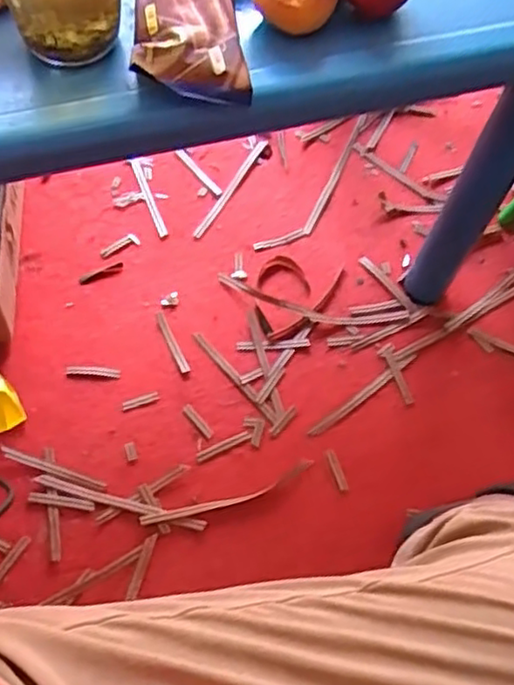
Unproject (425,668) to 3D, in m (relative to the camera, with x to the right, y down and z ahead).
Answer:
(0.077, 0.151, 0.317)

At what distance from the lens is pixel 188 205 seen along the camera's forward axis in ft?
3.349

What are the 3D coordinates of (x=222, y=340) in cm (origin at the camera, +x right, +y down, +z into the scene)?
(-4.7, -0.2, 92.8)

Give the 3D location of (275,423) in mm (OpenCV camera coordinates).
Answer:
(23, 104, 878)

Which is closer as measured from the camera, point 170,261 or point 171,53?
point 171,53

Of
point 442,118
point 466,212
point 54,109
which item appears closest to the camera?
point 54,109

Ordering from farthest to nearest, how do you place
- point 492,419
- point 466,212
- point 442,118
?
point 442,118 → point 492,419 → point 466,212

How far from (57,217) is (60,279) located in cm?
10.5

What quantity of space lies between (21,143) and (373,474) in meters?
0.594

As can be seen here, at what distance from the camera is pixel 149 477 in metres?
0.830

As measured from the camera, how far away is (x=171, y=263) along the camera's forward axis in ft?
3.202

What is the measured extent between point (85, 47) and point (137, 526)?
537 mm

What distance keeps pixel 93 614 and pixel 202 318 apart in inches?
24.22

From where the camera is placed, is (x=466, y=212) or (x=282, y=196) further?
(x=282, y=196)

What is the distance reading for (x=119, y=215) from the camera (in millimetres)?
1003

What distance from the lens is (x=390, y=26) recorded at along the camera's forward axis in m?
0.514

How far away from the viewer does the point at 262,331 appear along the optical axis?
0.939 metres

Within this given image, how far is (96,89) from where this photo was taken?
1.508 ft

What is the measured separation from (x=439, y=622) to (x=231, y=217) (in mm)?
763

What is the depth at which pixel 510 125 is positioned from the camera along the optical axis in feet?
2.324

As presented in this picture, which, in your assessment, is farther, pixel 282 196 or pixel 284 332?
pixel 282 196

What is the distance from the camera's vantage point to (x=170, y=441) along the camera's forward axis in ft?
2.813

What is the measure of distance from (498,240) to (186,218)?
0.465m
